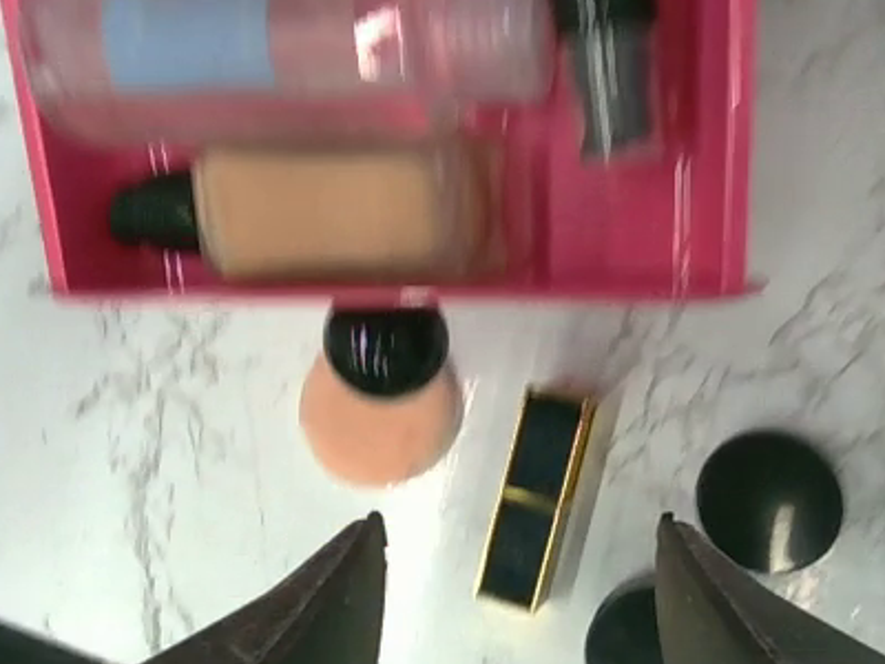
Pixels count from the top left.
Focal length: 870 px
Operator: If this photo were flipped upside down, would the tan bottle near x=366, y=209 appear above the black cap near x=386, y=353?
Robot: no
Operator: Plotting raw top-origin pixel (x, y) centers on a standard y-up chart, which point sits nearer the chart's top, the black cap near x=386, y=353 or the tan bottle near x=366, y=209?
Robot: the black cap
